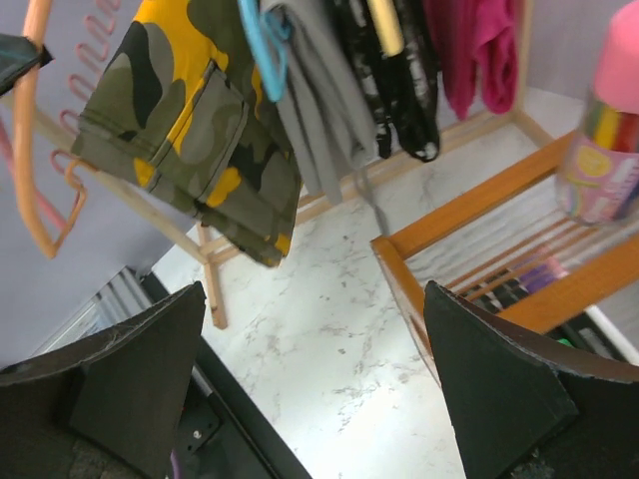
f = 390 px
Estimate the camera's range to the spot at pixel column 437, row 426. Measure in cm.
About 46.7 cm
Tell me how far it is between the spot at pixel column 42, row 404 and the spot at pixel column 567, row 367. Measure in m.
About 0.091 m
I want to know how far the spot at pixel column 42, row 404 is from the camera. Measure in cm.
About 6.3 cm
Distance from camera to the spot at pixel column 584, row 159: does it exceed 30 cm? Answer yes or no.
No
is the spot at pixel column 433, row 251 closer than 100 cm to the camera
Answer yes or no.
Yes
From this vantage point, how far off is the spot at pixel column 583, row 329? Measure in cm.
About 31.7 cm
